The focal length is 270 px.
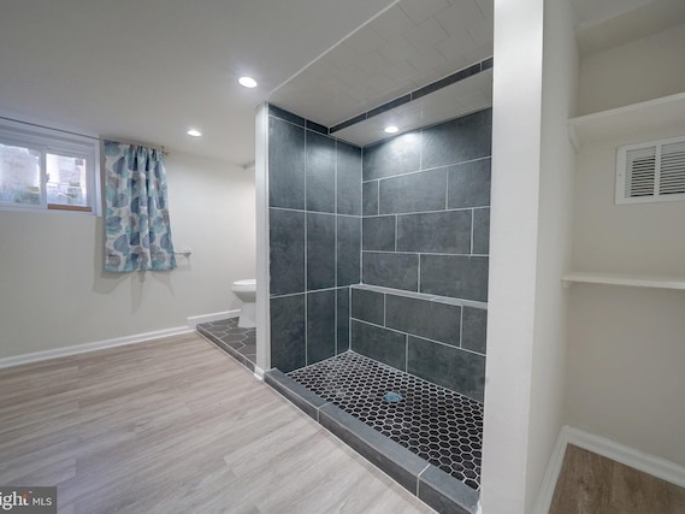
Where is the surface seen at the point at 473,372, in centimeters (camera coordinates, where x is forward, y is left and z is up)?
(180, -93, -81)

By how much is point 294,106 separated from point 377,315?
1.92 metres

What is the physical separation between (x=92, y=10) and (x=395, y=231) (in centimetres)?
226

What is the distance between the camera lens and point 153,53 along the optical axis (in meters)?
1.61

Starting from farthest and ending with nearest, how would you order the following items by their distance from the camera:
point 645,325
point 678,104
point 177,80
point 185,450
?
point 177,80 → point 185,450 → point 645,325 → point 678,104

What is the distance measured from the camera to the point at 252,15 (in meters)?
1.31

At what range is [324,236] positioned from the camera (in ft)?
8.18

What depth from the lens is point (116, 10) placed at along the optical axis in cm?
132

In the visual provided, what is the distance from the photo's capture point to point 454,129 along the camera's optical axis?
209 cm

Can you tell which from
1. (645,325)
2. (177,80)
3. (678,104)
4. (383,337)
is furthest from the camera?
(383,337)

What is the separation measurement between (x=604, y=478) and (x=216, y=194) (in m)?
4.26

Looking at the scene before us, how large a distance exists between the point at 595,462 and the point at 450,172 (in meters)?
1.98

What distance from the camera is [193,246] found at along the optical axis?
351 cm

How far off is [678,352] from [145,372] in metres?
3.54

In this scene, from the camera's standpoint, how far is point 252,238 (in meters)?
3.96

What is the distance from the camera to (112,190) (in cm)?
292

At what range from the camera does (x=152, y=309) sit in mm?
3232

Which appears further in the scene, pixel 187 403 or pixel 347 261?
pixel 347 261

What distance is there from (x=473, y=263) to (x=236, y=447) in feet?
6.40

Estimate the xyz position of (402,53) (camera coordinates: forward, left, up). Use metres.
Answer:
(1.50, -0.35, 1.16)

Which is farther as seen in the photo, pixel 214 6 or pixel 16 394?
pixel 16 394

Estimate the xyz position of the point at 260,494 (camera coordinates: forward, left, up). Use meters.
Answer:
(1.23, 0.36, -1.07)

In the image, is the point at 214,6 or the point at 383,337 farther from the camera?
the point at 383,337
